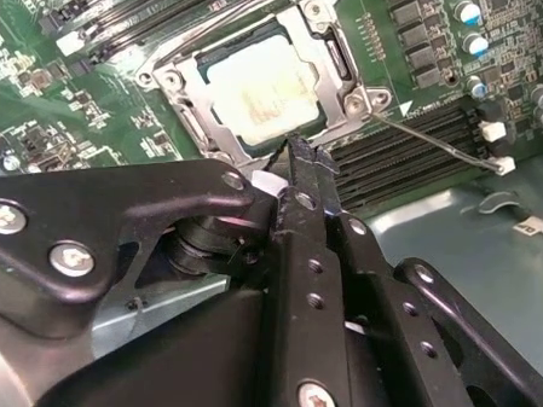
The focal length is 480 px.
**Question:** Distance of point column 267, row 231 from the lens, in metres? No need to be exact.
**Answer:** About 0.11 m from the camera.

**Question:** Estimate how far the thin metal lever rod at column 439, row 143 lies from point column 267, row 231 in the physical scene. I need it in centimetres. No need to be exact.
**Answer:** I'd say 15 cm.

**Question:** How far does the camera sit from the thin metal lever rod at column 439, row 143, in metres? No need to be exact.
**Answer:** Around 0.23 m.

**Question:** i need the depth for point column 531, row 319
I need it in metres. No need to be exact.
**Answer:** 0.18 m from the camera.

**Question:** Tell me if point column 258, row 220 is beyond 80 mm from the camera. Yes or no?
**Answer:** Yes

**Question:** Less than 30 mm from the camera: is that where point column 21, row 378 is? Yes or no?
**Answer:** No

